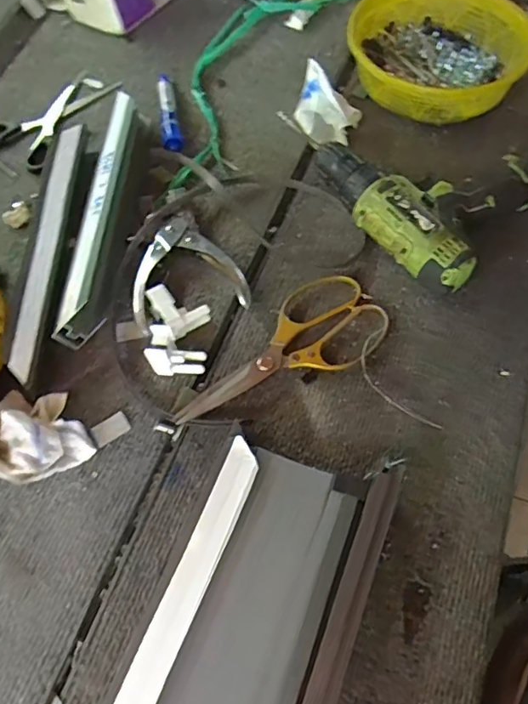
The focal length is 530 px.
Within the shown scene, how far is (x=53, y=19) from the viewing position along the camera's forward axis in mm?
732

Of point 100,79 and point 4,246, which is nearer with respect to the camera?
point 4,246

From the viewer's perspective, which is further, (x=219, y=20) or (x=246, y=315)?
(x=219, y=20)

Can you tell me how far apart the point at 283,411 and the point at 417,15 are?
535mm

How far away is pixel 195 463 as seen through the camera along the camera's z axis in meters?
0.422

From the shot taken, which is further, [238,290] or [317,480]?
[238,290]

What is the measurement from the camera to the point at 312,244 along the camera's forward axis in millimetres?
526

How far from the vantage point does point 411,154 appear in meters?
0.585

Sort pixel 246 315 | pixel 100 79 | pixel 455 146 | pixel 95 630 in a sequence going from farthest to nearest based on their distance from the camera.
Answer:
pixel 100 79
pixel 455 146
pixel 246 315
pixel 95 630

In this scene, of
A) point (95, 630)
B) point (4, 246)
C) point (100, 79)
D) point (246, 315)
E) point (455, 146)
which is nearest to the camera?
point (95, 630)

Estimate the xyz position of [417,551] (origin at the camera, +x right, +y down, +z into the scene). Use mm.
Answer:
(112, 146, 384)

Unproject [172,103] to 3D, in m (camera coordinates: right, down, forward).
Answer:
(-0.103, -0.281, 0.614)

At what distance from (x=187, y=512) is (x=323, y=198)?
1.095 feet

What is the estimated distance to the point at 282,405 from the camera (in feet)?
1.457

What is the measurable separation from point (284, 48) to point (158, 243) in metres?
0.359

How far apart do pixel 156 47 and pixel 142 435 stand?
0.518 metres

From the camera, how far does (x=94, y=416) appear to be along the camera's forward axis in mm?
448

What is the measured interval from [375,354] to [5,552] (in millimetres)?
326

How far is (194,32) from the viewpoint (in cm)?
70.7

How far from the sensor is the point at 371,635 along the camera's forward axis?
360 mm

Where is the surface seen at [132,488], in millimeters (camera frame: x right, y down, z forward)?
(-101, 105, 414)

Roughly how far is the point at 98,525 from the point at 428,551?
0.804ft

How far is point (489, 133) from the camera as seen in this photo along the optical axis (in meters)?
0.595
